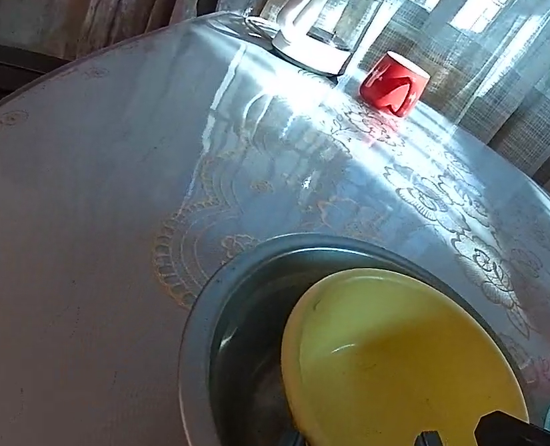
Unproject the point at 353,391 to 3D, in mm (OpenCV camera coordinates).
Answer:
(33, 73, 165)

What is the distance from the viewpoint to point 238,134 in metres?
0.37

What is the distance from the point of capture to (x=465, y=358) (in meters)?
0.17

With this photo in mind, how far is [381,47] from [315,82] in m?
0.60

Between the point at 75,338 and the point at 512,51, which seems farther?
the point at 512,51

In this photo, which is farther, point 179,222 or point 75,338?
point 179,222

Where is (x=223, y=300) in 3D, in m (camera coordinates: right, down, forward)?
(-0.019, 0.027, 0.147)

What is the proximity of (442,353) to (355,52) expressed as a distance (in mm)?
589

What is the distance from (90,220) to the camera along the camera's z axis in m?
0.23

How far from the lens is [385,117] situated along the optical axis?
608mm

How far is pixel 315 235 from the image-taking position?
195 millimetres

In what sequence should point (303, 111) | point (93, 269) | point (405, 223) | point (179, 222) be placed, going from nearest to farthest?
1. point (93, 269)
2. point (179, 222)
3. point (405, 223)
4. point (303, 111)

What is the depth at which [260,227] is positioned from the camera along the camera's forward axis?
278 mm

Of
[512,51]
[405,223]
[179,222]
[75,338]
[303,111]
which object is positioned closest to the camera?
[75,338]

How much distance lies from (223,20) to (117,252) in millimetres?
650

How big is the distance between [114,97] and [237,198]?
170mm

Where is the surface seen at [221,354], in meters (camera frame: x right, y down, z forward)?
(-0.019, 0.044, 0.136)

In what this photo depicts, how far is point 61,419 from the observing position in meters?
0.14

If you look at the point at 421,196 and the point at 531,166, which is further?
the point at 531,166

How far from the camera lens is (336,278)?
0.542 feet

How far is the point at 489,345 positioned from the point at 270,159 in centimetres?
24.1

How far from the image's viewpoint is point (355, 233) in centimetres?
31.7

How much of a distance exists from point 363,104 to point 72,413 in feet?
1.89
